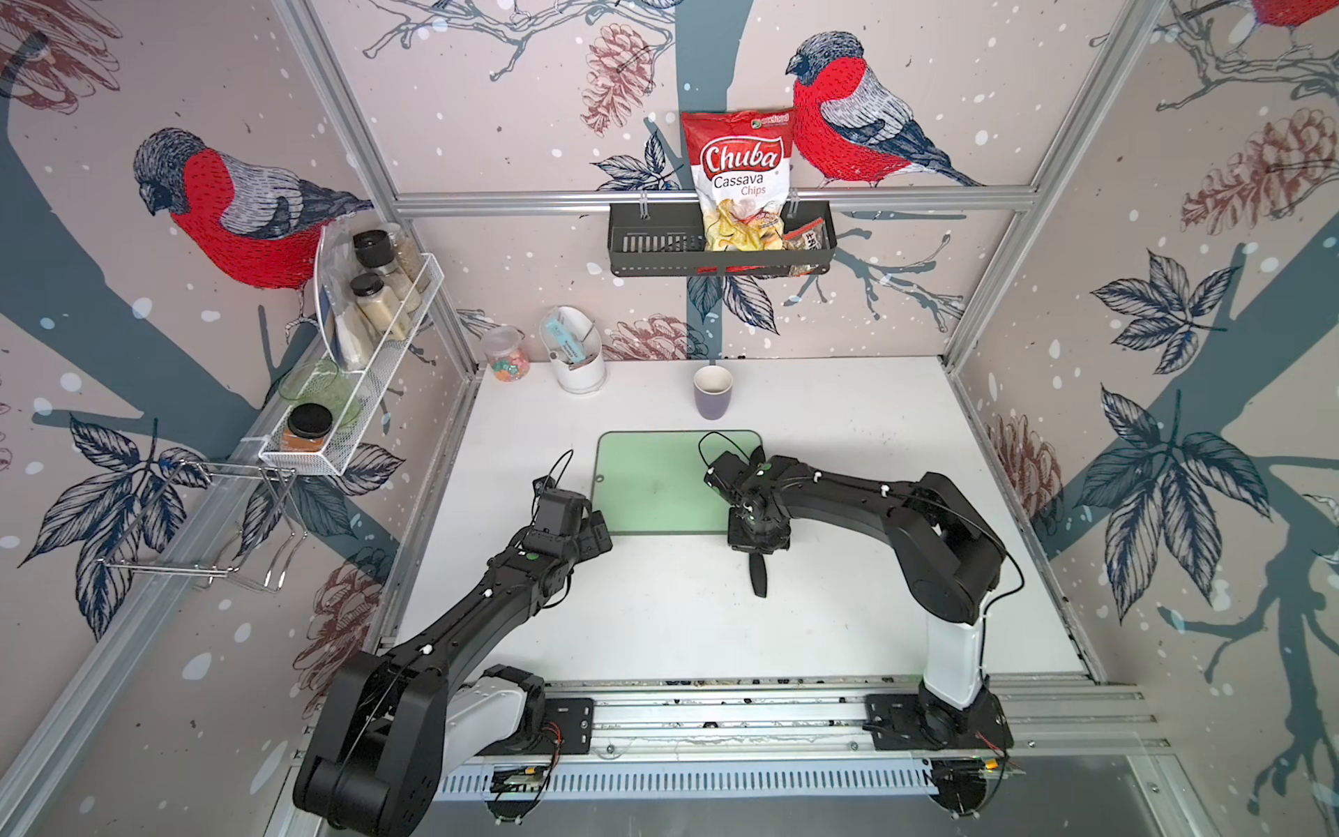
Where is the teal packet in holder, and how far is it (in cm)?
(571, 347), 106.1 cm
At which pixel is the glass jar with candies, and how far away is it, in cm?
(507, 350), 114.8 cm
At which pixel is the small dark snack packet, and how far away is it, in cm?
(814, 236), 87.6 cm
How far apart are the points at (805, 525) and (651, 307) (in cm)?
58.9
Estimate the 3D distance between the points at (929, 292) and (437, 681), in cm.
117.3
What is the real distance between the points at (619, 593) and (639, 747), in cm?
22.8
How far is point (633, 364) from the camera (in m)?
1.24
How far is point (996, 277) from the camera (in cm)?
106.5
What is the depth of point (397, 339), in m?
0.82
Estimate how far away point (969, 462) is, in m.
1.06
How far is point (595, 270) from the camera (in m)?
1.09
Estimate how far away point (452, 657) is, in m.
0.46
